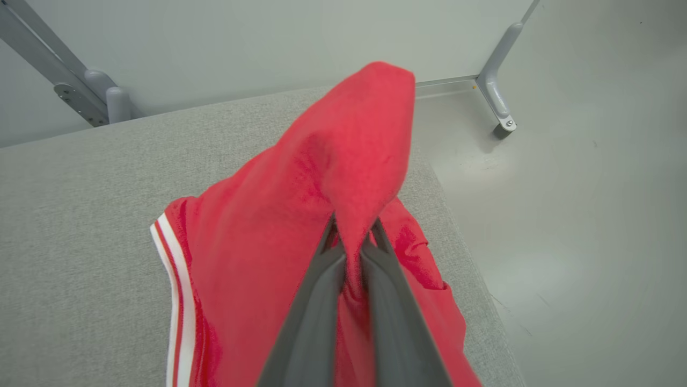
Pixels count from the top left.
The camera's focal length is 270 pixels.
Which object, the spot at pixel x=66, y=190 or the spot at pixel x=74, y=303, has more distance to the camera?
Options: the spot at pixel x=74, y=303 | the spot at pixel x=66, y=190
-> the spot at pixel x=66, y=190
Which object, the spot at pixel x=124, y=169 or the spot at pixel x=129, y=340, has more distance to the camera?
Options: the spot at pixel x=129, y=340 | the spot at pixel x=124, y=169
-> the spot at pixel x=124, y=169
Which object, the spot at pixel x=73, y=313 or the spot at pixel x=117, y=203, has more distance to the camera?
Options: the spot at pixel x=117, y=203 | the spot at pixel x=73, y=313
-> the spot at pixel x=117, y=203
I want to know how far the spot at pixel x=113, y=261 is from the camera.
Options: 36.7 cm | 21.9 cm
-> 21.9 cm
What's the 3D distance the spot at pixel x=74, y=303 to the spot at pixel x=73, y=313?
-> 0.7 cm
In the actual world, the spot at pixel x=124, y=169 is how far from the spot at pixel x=113, y=261?
Options: 8.8 cm | 14.9 cm
-> 8.8 cm
